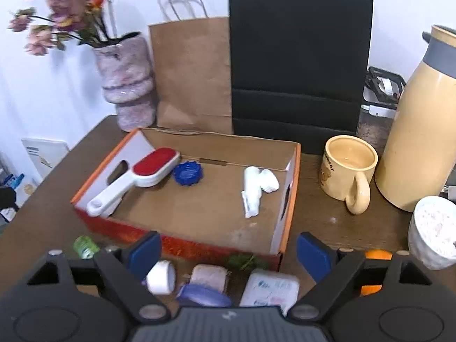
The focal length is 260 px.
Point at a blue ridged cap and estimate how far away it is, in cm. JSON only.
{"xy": [188, 174], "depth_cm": 47.6}
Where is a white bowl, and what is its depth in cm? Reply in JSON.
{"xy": [439, 230], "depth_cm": 29.5}
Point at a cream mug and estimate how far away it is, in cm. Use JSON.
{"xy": [349, 168], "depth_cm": 38.0}
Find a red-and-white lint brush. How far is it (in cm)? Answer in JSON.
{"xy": [138, 176], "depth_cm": 42.3}
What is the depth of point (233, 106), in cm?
52.3
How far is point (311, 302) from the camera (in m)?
0.060
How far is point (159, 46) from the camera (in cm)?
54.3
